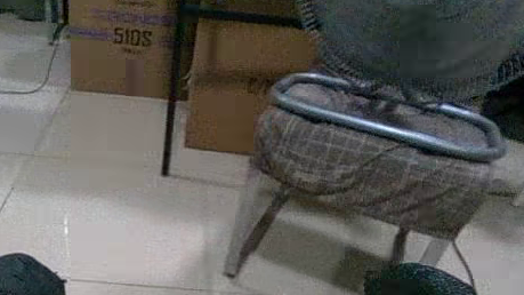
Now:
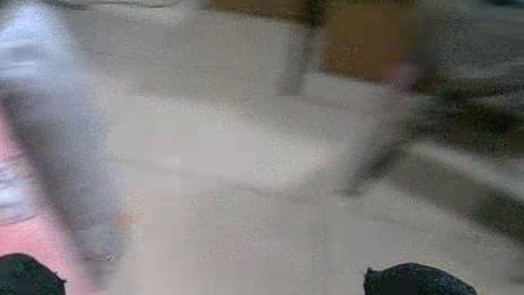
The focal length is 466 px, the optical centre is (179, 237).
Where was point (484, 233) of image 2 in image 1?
[346, 294]
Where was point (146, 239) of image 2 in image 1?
out of view
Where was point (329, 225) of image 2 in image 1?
out of view
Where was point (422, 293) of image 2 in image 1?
on the gripper
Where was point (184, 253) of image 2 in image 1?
out of view
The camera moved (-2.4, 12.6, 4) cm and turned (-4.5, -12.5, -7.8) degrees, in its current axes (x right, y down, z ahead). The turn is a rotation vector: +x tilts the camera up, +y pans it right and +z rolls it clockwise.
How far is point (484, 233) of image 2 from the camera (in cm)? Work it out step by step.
Match in image 1: (346, 294)
Lens distortion: small
Without the rotation = (346, 294) rotated by (4.5, 12.5, 7.8) degrees = (462, 293)
Shift in y = 293 − 233 = 60 px
Pixels from centre = 293 − 237 = 56 px
Depth = (focal length × move down − pixels from centre × move ahead) / shift = (466 × 12.6 − 56 × 4) / 60 = (5871.6 − 224) / 60 = 5647.6 / 60 = 94.1 cm
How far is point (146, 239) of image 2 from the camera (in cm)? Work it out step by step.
Match in image 1: out of view, so can't triangulate
Depth by eye ≈ 88.3 cm
